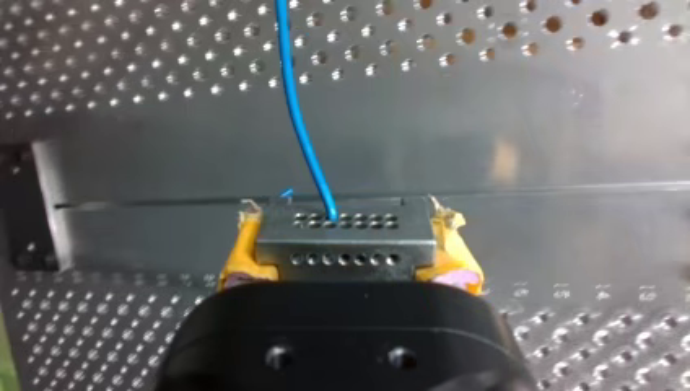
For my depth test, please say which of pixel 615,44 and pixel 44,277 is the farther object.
pixel 44,277
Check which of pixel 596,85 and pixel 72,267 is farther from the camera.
pixel 72,267
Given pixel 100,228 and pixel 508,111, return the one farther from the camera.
pixel 100,228
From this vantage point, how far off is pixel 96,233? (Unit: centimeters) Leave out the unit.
39.3
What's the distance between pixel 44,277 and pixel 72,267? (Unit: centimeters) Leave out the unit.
3.5
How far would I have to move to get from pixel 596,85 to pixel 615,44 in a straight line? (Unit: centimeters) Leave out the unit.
2.1
